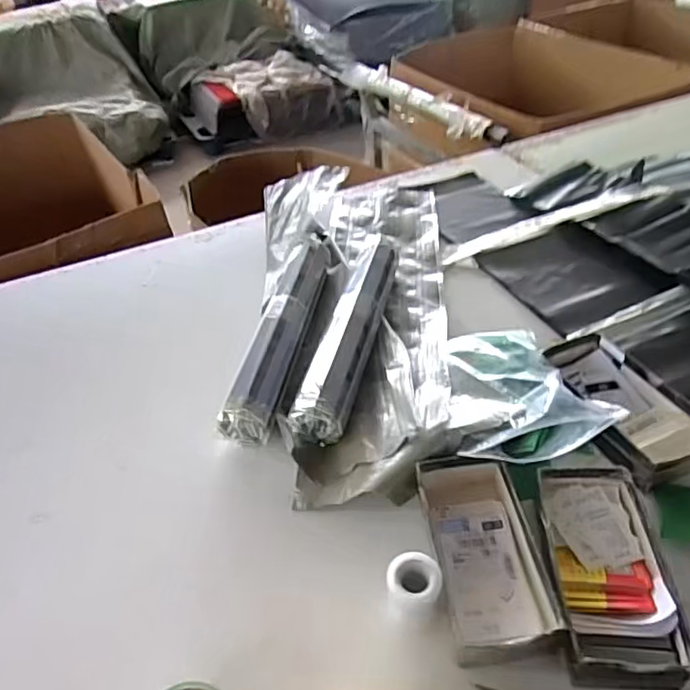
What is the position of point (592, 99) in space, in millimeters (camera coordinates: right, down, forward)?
(933, -927, 2190)

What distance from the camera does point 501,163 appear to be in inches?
57.66

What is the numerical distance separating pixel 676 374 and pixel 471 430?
0.407m

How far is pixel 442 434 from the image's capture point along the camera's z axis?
72.3 centimetres

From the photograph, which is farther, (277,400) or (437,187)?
(437,187)

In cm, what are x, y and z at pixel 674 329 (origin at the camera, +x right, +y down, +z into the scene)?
(53.5, -2.5, 94.1)

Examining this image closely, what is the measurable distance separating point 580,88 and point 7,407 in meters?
2.242

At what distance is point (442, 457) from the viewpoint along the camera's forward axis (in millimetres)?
718

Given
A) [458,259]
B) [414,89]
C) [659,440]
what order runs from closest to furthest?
1. [659,440]
2. [458,259]
3. [414,89]

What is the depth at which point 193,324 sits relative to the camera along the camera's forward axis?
47.86 inches

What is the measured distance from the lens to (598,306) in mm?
1009

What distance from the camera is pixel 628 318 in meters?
0.951

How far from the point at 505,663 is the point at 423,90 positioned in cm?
186.4

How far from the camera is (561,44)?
2342 mm

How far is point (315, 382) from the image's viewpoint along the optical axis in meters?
0.802

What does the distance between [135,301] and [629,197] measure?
107.2cm

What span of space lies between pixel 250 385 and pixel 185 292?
0.512 m

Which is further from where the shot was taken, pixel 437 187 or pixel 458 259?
pixel 437 187

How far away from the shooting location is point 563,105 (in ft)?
7.562

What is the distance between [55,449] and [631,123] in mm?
1564

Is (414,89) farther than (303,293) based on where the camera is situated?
Yes

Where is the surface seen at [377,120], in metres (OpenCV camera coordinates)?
(0.136, -0.951, 2.461)

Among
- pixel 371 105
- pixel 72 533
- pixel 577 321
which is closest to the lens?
pixel 72 533
